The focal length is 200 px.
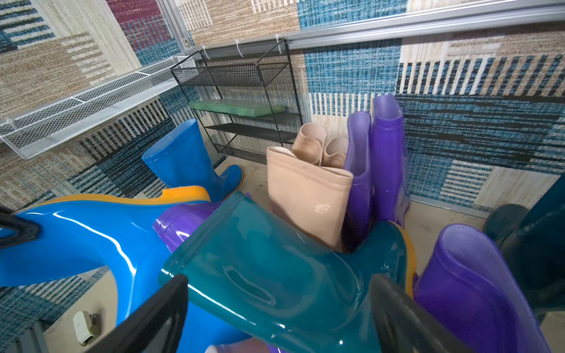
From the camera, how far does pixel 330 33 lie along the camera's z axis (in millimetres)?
410

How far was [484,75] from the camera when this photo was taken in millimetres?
357

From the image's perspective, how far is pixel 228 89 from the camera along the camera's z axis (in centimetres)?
70.4

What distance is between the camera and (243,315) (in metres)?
0.186

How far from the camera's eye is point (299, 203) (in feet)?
0.933

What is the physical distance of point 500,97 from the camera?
36.4 centimetres

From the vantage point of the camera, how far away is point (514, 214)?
0.398 meters

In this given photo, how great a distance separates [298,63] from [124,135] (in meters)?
0.542

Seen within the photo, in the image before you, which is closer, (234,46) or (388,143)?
(388,143)

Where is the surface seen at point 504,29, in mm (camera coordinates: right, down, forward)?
(357, -215, 314)

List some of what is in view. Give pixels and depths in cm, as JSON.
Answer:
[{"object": "dark teal boot", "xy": [275, 259], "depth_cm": 23.9}]

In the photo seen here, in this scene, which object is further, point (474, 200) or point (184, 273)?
point (474, 200)

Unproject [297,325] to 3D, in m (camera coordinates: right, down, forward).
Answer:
(0.017, 0.131, 0.185)

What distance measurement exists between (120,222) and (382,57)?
0.537 meters

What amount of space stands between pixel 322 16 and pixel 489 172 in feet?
1.609

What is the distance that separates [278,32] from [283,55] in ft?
0.192

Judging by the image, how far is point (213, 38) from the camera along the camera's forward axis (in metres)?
0.604

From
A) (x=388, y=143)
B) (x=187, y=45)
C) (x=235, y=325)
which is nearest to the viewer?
(x=235, y=325)
